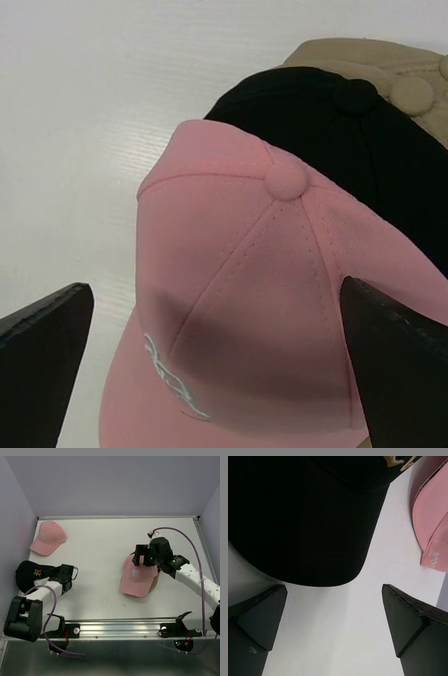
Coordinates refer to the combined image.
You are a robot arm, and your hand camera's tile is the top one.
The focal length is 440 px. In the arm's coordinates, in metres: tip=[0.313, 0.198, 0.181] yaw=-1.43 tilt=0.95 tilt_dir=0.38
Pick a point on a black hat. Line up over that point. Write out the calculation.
Black hat: pixel (404, 186)
Spot straight below the gripper: (231, 284)
Offset right in the image ≈ 0.064 m
Offset up in the image ≈ 0.037 m
Image right, in the arm's axes = (cos(yaw), sin(yaw)) = (cos(-1.43), sin(-1.43)) = (0.140, -0.990)
Image up, in the arm's axes = (-sin(yaw), cos(yaw)) = (0.990, 0.140)
Move = offset right × image right + offset up × image up = 0.064 × (0.140, -0.990) + 0.037 × (0.990, 0.140) = (0.046, -0.058) m
New position = tip + move = (0.313, 0.198) + (0.046, -0.058) = (0.359, 0.140) m
Distance to move = √(0.046² + (-0.058)²) = 0.074 m
Lined up before moving (within 0.02 m)? 0.074 ≥ 0.02, so no
